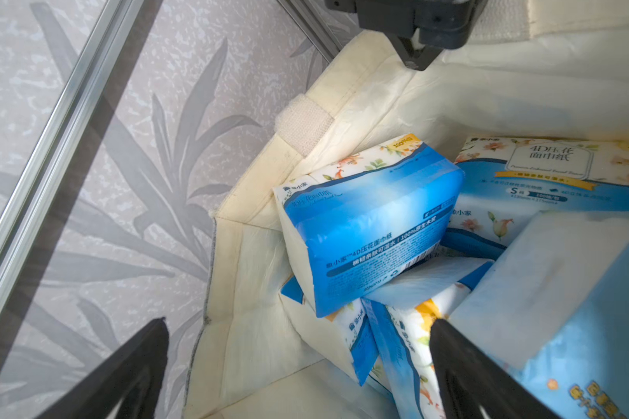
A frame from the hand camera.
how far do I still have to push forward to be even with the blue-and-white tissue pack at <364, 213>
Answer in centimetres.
about 8.4 centimetres
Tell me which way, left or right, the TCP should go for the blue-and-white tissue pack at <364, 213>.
right
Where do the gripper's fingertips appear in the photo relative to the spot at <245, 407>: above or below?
above
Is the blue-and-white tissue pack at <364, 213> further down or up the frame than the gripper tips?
up
